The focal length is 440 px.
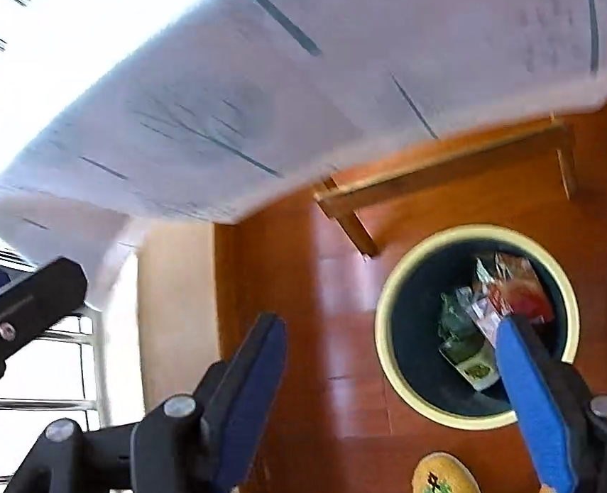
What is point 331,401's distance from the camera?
2.669 feet

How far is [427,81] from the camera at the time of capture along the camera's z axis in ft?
0.679

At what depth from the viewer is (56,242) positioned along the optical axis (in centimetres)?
37.6

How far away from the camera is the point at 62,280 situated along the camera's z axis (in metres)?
0.130

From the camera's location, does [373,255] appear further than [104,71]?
Yes

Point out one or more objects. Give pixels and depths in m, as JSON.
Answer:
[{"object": "round bin", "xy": [447, 415], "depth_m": 0.460}]

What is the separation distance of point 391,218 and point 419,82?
604mm

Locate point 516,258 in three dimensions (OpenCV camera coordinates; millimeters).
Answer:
(280, 20, 526)

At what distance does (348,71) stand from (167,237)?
0.666m

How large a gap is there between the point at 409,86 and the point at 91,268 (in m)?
0.370

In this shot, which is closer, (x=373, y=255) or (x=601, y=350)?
(x=601, y=350)

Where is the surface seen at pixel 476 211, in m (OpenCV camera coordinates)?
(0.301, -0.059, 0.714)

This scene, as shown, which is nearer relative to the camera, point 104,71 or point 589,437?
point 589,437

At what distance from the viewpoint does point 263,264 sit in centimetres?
94.9

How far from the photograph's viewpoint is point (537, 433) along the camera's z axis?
75 millimetres

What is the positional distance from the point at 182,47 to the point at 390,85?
0.107 meters

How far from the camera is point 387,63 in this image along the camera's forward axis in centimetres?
19.3

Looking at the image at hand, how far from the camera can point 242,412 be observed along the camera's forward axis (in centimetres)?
8.9
